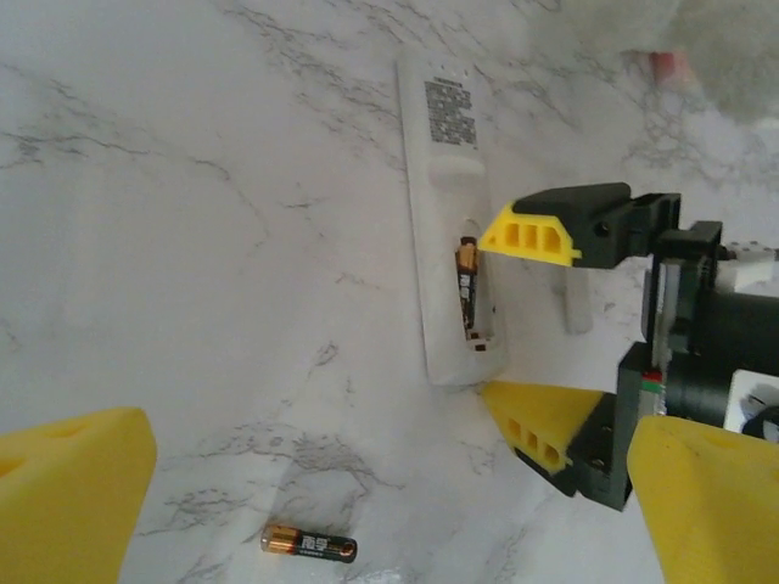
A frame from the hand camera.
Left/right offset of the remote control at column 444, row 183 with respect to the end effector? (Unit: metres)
Estimate: 0.026m to the right.

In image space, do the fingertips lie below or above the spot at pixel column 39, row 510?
The fingertips appear above the spot at pixel column 39, row 510 in the picture.

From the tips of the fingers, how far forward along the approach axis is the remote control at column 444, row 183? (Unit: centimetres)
About 17.7cm, forward only.

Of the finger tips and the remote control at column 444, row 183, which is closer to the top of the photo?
The remote control at column 444, row 183 is nearer the top of the photo than the finger tips.

